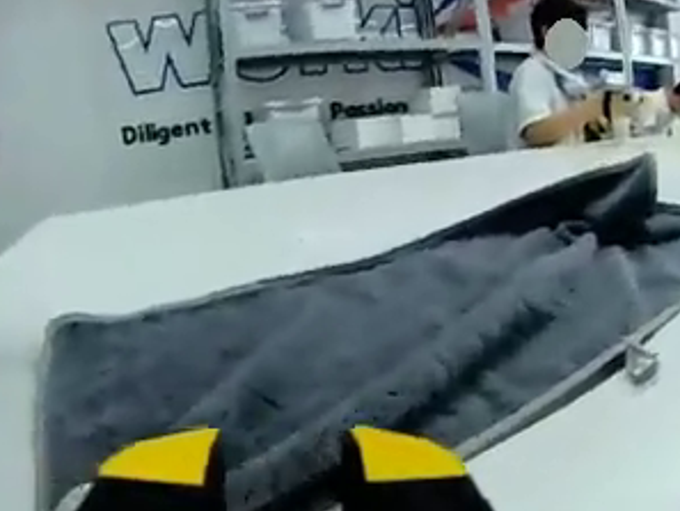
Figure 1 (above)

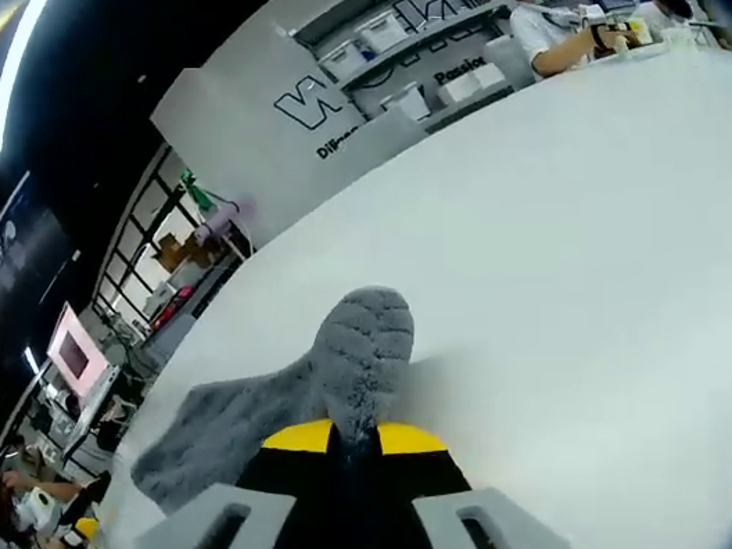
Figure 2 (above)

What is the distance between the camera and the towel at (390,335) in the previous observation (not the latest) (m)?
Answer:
0.35
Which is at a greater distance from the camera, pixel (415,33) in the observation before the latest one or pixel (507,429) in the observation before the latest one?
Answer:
pixel (415,33) in the observation before the latest one
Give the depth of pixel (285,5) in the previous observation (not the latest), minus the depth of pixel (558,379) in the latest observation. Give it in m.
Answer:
2.11
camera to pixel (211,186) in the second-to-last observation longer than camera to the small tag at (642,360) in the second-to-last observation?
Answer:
Yes
